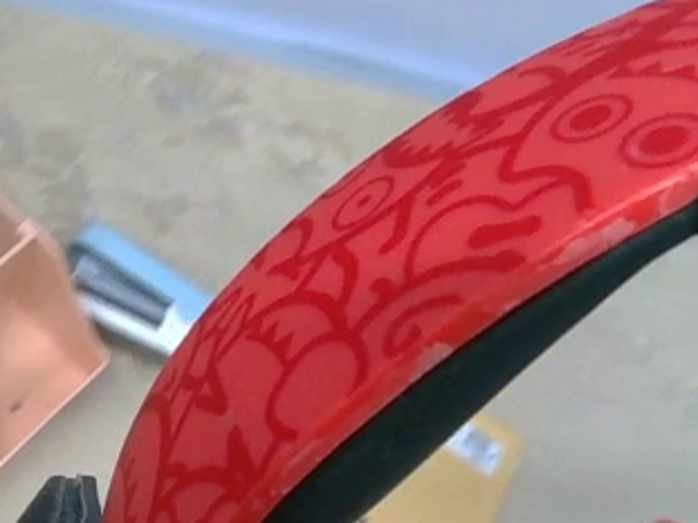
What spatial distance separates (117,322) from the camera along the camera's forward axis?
47.6 cm

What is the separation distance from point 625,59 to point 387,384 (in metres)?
0.033

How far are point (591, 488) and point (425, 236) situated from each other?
1.854 ft

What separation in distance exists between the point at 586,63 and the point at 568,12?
22.41 inches

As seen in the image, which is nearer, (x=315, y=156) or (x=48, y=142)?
(x=48, y=142)

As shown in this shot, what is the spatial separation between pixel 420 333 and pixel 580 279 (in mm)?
13

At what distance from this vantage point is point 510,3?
61.7 centimetres

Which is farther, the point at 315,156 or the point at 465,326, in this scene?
the point at 315,156

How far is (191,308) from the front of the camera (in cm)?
49.8

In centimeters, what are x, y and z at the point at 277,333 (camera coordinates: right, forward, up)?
(-0.6, 8.1, -0.6)

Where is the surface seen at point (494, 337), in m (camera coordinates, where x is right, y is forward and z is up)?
(0.011, 0.079, -0.006)

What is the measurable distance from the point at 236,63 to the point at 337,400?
549mm

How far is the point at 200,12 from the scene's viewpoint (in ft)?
1.967

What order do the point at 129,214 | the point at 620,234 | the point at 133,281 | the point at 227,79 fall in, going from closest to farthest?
the point at 620,234 < the point at 133,281 < the point at 129,214 < the point at 227,79

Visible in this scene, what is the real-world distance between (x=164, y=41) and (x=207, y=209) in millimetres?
112

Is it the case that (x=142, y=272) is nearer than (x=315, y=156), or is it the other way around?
(x=142, y=272)

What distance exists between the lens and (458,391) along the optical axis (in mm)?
82

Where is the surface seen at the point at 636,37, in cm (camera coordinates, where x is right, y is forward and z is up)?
(2.3, 8.4, 1.8)

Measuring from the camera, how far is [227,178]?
0.570m

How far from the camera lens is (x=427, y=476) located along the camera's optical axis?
1.792 ft

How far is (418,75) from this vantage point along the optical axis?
665 mm

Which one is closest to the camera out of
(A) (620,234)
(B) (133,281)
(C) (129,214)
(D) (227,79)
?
(A) (620,234)

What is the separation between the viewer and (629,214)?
71mm
